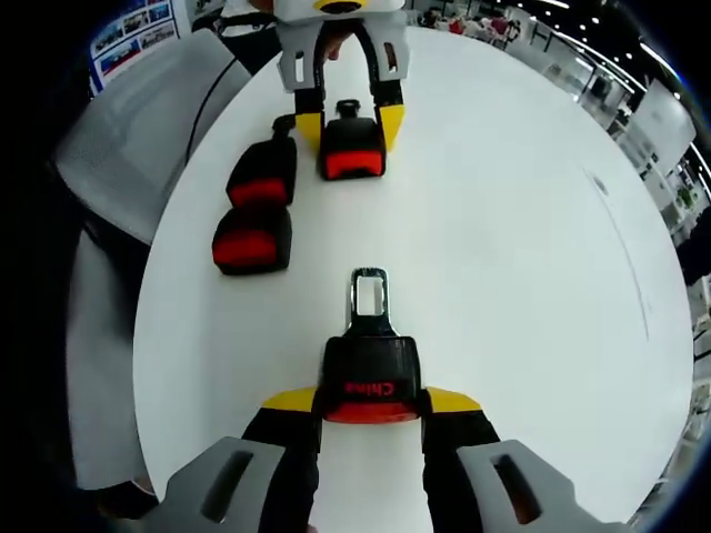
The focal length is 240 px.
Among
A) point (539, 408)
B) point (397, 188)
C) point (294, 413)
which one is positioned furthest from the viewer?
point (397, 188)

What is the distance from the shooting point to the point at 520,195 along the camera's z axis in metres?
0.188

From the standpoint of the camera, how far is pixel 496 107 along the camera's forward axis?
0.896 ft

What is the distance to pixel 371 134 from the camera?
0.564 feet

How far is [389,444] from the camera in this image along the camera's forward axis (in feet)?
0.372

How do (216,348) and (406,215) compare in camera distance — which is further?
(406,215)

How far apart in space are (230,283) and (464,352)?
0.168 metres

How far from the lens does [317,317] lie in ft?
0.472

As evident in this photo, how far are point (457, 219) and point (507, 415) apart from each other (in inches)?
6.03

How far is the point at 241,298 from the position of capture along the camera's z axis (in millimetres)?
148

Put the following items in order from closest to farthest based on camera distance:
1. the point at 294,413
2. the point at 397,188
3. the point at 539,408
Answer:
the point at 294,413 < the point at 539,408 < the point at 397,188

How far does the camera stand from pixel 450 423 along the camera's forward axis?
0.070 meters

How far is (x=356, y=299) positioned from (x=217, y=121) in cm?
34.8

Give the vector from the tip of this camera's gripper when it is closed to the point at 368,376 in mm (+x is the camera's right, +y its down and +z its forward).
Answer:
(-1, -12, -19)

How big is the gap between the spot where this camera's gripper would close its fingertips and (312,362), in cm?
3.6

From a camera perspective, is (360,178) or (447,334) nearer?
(447,334)

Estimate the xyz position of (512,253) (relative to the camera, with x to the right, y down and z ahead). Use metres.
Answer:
(0.121, -0.017, 0.162)

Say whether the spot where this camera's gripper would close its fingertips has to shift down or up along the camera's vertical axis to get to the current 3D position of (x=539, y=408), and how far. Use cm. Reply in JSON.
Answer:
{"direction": "down", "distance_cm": 3.6}

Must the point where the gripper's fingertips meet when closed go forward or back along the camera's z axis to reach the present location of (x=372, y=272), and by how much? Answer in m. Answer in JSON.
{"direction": "forward", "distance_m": 0.029}

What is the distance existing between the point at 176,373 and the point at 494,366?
0.228 metres

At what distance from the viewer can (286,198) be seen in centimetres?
16.4

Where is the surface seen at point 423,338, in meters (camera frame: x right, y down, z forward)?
(0.038, 0.039, 0.139)

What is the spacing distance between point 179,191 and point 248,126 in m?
0.123

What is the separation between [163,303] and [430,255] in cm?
21.8

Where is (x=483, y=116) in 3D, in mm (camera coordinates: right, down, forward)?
(177, -232, 252)

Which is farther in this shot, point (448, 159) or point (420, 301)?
point (448, 159)

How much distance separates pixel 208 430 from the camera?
0.361 feet
